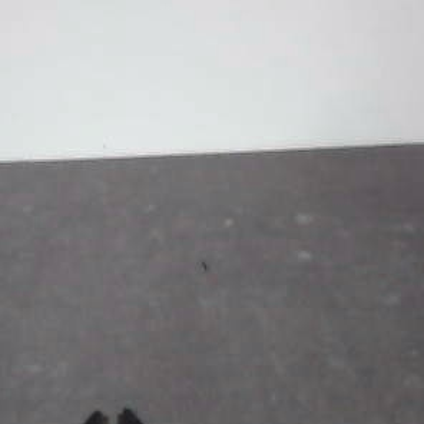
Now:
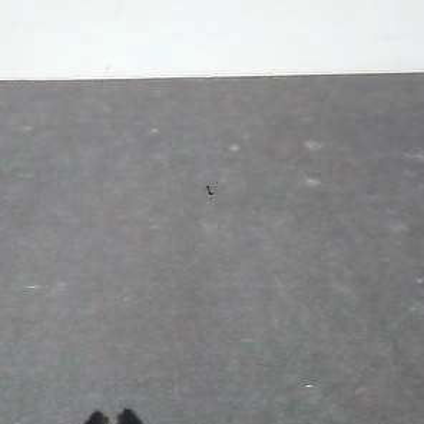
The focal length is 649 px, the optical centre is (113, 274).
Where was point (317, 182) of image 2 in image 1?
[309, 255]
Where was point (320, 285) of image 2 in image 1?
[315, 360]
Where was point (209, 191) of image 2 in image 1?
[205, 267]
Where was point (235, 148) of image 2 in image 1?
[229, 223]
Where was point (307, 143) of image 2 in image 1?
[299, 217]
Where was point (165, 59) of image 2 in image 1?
[159, 138]
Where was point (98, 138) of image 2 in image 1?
[96, 216]
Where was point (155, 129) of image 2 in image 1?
[151, 206]
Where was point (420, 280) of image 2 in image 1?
[414, 352]
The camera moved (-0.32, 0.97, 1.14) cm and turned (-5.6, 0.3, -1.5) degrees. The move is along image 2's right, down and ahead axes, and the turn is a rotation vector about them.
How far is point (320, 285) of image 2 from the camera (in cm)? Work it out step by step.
In image 1: (315, 360)
Lens distortion: small
Corrected for the turn = (315, 360) rotated by (5.6, -0.3, 1.5) degrees = (308, 301)
Parallax in y = 301 − 285 = 16 px
Pixels from centre = 301 − 274 = 27 px
Depth = (focal length × move down − pixels from centre × move ahead) / parallax = (649 × 0.97 − 27 × 1.14) / 16 = (629.53 − 30.78) / 16 = 598.75 / 16 = 37.4 cm
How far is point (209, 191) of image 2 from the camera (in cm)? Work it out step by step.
In image 1: (205, 267)
Lens distortion: small
Corrected for the turn = (205, 267) rotated by (5.6, -0.3, 1.5) degrees = (203, 206)
Parallax in y = 206 − 191 = 15 px
Pixels from centre = 206 − 274 = -68 px
Depth = (focal length × move down − pixels from centre × move ahead) / parallax = (649 × 0.97 − (-68) × 1.14) / 15 = (629.53 − (-77.52)) / 15 = 707.05 / 15 = 47.1 cm
